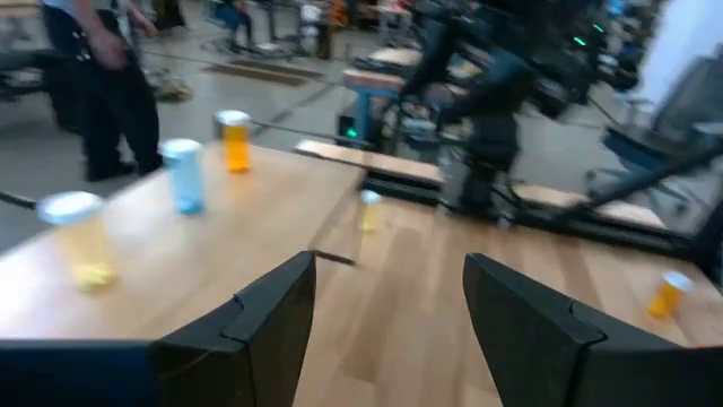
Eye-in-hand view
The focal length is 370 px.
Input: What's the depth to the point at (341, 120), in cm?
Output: around 214 cm
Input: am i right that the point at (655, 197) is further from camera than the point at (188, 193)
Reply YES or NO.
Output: YES
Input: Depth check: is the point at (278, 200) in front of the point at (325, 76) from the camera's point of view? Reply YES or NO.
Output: YES
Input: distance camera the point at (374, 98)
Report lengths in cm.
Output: around 170 cm
